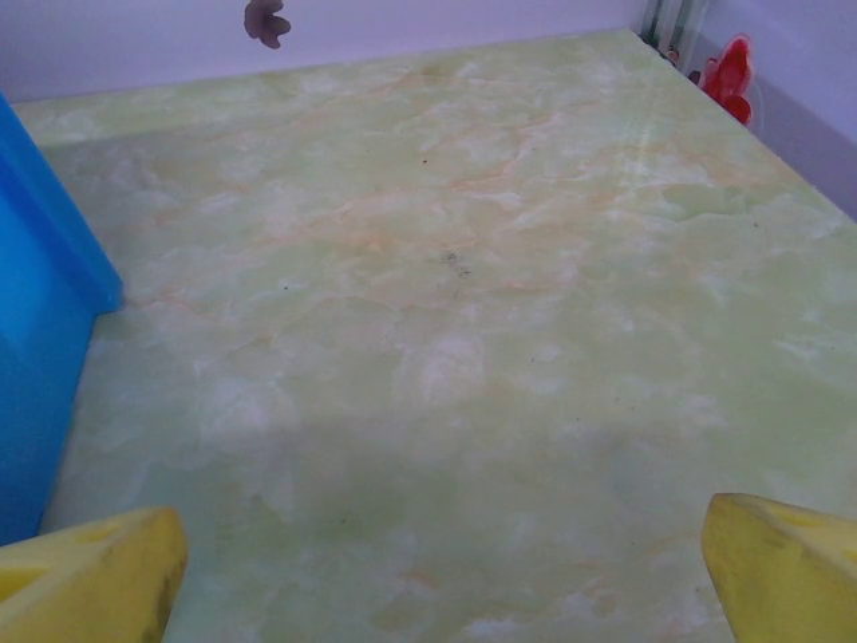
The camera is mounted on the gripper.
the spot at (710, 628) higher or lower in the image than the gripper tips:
lower
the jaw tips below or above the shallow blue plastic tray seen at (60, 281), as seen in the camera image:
below
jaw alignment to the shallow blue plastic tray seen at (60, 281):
14.1cm to the left, 0.5cm up
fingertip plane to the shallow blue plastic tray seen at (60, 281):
11.2cm
